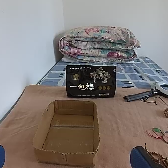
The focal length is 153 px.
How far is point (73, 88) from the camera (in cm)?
70.1
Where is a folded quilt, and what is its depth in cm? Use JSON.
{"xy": [98, 44], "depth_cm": 125.4}
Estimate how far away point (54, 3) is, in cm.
122.5
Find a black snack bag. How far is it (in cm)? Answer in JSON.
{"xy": [91, 84], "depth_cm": 69.2}
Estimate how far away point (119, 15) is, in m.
1.471
